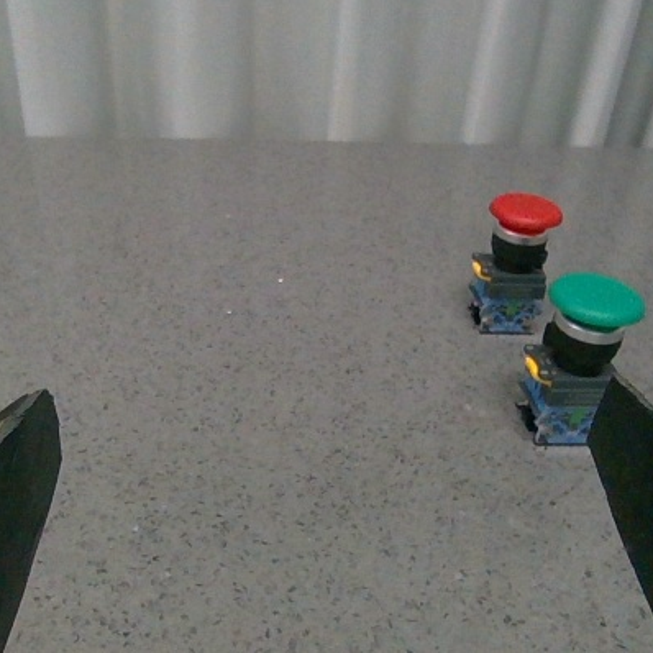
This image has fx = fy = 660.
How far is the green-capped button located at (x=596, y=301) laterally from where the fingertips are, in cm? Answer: Right: 13.3 cm
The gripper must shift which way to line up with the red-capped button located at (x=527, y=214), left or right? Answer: Right
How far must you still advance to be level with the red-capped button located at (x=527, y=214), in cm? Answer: Roughly 23.9 cm
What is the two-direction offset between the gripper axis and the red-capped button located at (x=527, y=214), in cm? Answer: Right: 13.6 cm, then down: 7.9 cm
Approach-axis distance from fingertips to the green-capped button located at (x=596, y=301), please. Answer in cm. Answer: Roughly 15.1 cm
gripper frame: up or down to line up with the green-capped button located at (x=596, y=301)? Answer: Down
